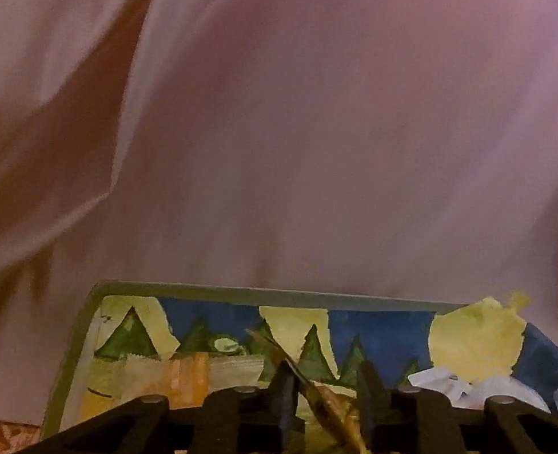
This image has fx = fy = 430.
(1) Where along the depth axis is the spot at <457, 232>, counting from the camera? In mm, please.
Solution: 383
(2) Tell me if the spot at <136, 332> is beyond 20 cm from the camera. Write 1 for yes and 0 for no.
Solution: 1
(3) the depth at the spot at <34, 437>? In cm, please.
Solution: 18
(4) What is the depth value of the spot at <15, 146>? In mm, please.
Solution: 214
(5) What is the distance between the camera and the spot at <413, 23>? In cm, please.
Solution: 32
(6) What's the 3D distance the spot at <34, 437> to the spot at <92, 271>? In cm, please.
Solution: 16
